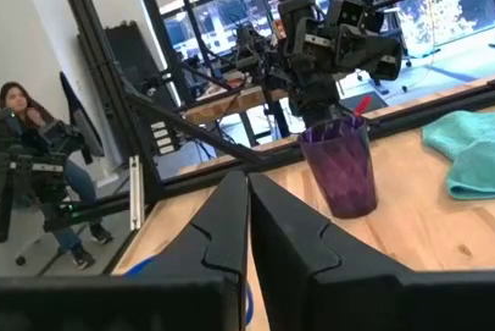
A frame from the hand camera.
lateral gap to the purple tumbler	Right by 13 cm.
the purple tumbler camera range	48 cm.
